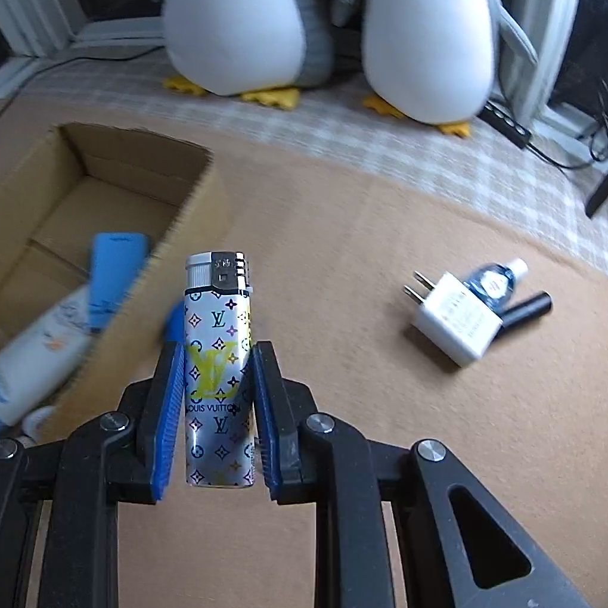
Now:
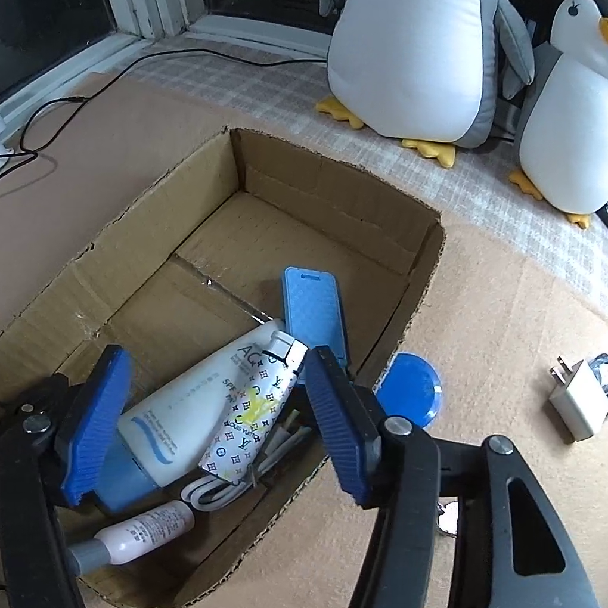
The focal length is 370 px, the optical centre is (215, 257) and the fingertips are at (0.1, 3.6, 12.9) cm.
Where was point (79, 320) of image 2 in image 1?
out of view
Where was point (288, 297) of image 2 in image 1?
[95, 259]
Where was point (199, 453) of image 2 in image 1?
[28, 393]
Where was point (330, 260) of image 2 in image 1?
[153, 219]
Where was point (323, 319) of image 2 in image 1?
[123, 272]
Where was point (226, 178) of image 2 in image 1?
[67, 168]
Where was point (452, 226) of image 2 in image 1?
[282, 163]
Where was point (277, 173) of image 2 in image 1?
[102, 154]
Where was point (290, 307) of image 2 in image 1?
[95, 267]
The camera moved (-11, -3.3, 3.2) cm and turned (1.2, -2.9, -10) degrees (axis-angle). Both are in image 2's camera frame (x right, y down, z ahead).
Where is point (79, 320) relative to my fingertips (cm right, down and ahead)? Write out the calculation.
Match in image 1: out of view, so can't triangulate
Estimated depth ≈ 23.0 cm
Right of the camera ≈ -9.0 cm
Down from the camera ≈ 4.1 cm
Offset = (right, down, depth) - fingertips = (-9.0, 4.1, 23.0) - (0.1, 3.6, 12.9) = (-9.1, 0.5, 10.1) cm
Would the fingertips close on that exact spot? no
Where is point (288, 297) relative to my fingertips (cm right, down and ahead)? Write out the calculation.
Match in image 1: (95, 259)
Lens distortion: small
With the camera's turn undone = (95, 259) rotated by (-1.2, 2.9, 10) degrees = (116, 248)
Parallax in x = 116 - 288 = -172 px
Pixels from centre = 116 - 215 = -99 px
Depth = (focal length × move right - pixels from centre × move ahead) / parallax = (370 × (-11) - (-99) × 3.2) / (-172) = (-4070 - (-316.8)) / (-172) = -3753.2 / (-172) = 21.8 cm
Right of the camera = (x - centre x) × depth / focal length = (288 - 215) × 21.8 / 370 = 4.3 cm
Down from the camera = (y - centre y) × depth / focal length = (297 - 257) × 21.8 / 370 = 2.4 cm
Offset = (right, down, depth) - fingertips = (4.3, 2.4, 21.8) - (0.1, 3.6, 12.9) = (4.2, -1.2, 8.9) cm
Would the fingertips close on that exact spot? no
